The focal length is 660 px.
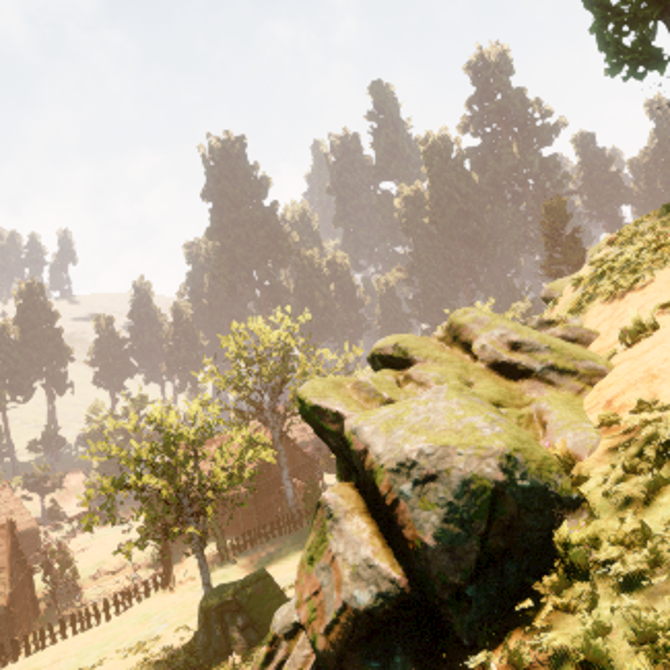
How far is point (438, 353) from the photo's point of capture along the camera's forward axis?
930 centimetres

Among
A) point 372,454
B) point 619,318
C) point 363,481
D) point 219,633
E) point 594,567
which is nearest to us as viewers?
point 594,567

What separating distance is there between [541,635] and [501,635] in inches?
21.0

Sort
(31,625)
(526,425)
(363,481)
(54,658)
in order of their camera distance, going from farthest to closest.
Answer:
(31,625)
(54,658)
(526,425)
(363,481)

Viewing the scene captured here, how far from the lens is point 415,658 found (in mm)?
5410

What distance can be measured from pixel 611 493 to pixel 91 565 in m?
66.2

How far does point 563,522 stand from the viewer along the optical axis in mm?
5079

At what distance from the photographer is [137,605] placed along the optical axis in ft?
145

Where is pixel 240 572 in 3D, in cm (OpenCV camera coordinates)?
(-563, 1448, 4392)

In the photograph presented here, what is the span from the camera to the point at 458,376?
862 centimetres

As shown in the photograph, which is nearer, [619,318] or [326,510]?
[326,510]

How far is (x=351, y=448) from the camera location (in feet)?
22.0

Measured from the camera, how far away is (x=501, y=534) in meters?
5.28

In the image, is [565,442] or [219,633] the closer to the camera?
[565,442]

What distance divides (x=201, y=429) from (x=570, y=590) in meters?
28.9

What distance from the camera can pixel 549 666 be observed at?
4.57 meters

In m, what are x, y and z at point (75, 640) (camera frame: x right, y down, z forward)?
(-14.33, 16.83, 40.89)

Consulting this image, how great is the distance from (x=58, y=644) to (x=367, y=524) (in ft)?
136

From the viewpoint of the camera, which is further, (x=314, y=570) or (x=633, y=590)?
(x=314, y=570)

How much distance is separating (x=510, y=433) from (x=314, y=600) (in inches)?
87.7

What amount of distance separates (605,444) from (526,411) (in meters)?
1.53

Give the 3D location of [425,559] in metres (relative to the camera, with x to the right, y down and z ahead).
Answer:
(0.74, 1.72, 5.36)

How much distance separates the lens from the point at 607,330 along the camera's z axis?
1242cm
